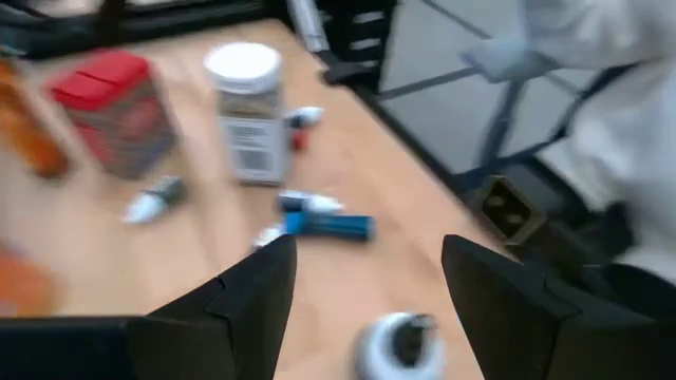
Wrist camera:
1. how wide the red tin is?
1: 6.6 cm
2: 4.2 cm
1
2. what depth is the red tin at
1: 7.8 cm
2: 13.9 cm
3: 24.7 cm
3
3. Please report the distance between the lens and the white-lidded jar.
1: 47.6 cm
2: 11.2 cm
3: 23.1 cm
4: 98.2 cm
3
